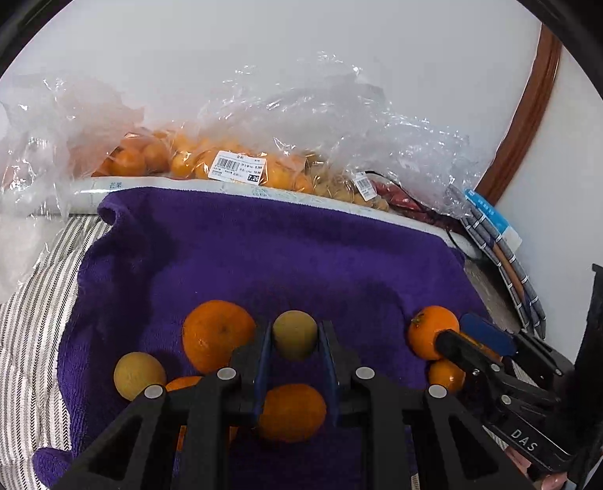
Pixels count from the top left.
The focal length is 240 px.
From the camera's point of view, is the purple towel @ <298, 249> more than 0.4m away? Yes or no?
No.

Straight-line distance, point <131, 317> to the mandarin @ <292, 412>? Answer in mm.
Roughly 101mm.

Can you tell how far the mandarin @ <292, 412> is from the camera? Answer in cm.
Roughly 9.0cm.

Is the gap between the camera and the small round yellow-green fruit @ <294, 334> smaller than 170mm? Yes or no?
Yes.

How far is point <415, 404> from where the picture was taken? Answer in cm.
Roughly 5.9cm.

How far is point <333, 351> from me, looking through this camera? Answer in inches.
Roughly 3.4in.

